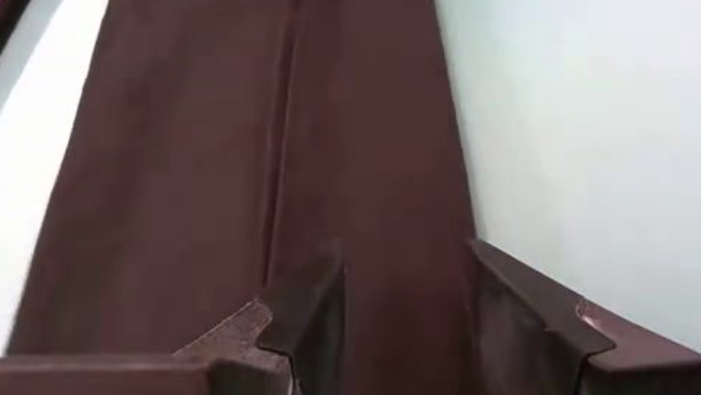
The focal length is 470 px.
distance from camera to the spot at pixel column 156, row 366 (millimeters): 36
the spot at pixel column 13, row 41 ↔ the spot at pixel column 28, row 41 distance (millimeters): 16
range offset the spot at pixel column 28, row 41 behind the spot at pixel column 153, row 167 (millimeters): 90
